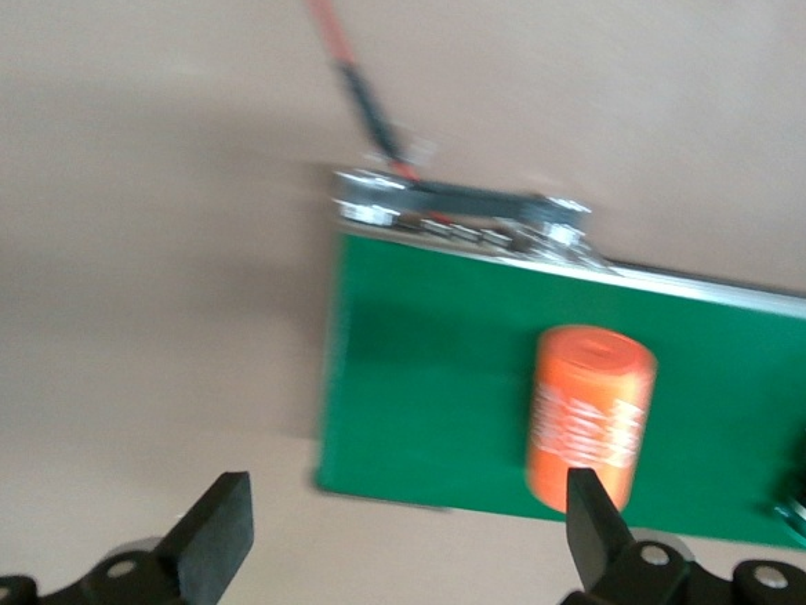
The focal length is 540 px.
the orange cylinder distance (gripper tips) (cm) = 10.7
